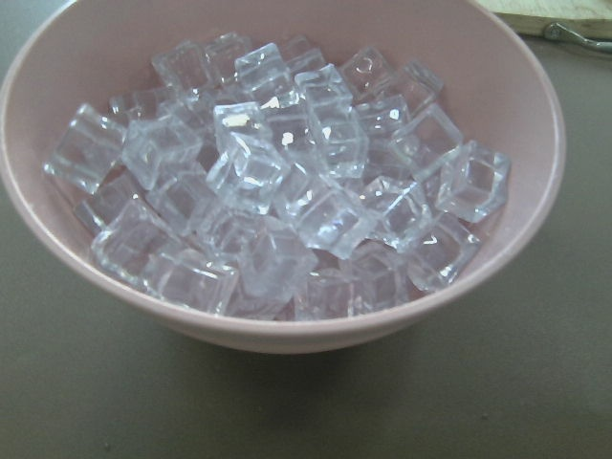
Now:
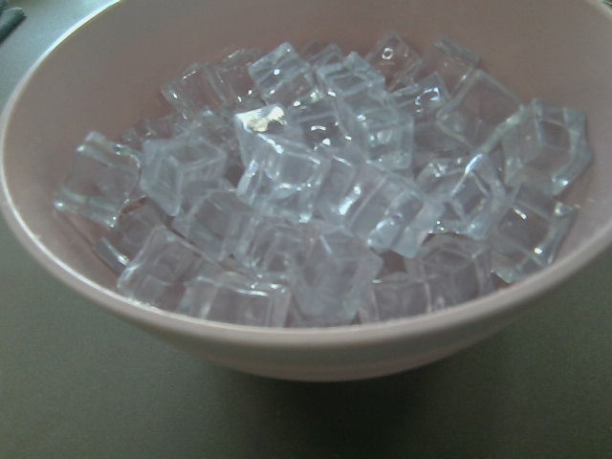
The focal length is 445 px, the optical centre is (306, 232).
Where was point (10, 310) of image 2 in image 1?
out of view
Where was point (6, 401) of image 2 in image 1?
out of view
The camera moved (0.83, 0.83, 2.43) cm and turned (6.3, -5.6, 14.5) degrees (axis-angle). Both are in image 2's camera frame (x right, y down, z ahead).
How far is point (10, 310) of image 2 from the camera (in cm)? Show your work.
In image 1: out of view, so can't triangulate
Estimated depth ≈ 21.9 cm
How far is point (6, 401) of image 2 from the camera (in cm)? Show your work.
In image 1: out of view, so can't triangulate
Estimated depth ≈ 18.9 cm
